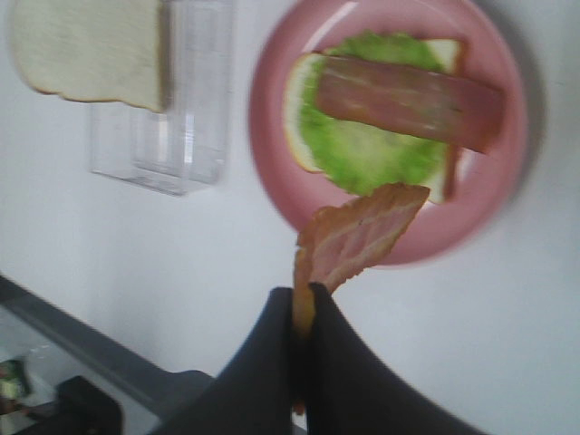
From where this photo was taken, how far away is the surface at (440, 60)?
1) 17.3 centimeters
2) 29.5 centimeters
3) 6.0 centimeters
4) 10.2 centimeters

2

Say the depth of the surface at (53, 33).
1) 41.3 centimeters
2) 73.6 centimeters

1

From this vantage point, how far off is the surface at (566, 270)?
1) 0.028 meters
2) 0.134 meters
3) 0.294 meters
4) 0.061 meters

3

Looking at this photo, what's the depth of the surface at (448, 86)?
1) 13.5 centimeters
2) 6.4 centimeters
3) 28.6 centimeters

3

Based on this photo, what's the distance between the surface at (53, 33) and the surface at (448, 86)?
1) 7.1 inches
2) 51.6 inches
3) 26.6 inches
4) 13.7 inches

4

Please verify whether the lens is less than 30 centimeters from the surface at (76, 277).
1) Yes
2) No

2

